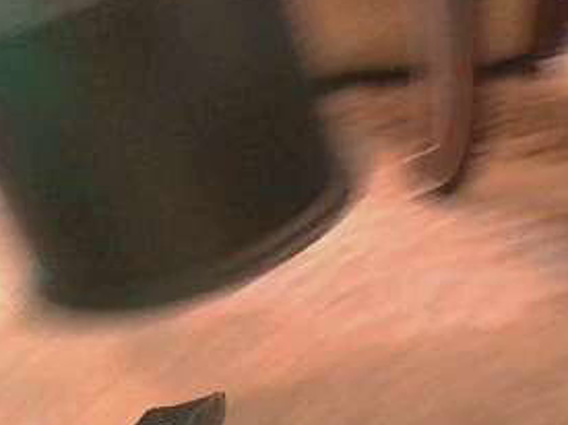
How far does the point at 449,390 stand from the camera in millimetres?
628

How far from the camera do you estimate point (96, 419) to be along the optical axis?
23.28 inches

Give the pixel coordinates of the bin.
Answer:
(124, 34)

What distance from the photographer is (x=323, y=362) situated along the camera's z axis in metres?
0.664

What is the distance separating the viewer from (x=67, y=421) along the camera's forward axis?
0.589 meters

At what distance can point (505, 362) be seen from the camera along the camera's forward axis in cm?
68.2
